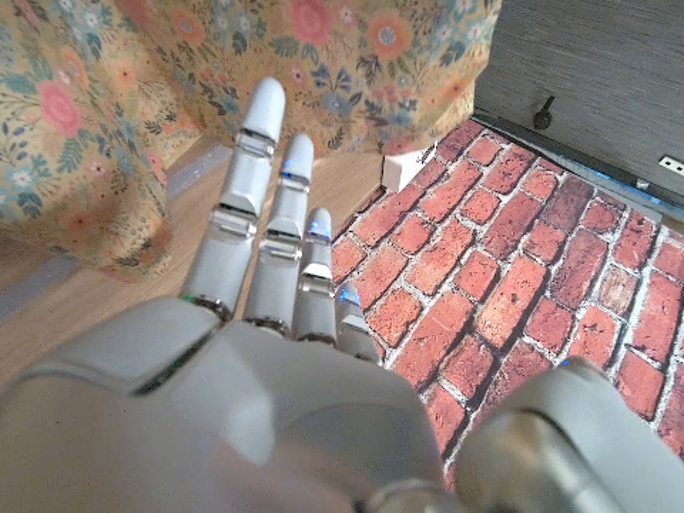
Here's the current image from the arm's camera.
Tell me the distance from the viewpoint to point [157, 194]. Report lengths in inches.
8.6 in
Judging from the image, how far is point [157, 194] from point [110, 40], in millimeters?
98 mm
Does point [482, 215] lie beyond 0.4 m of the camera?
yes
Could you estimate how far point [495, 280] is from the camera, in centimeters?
56.0 cm
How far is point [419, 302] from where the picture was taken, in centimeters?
54.1 cm
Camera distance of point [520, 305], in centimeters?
53.3 cm
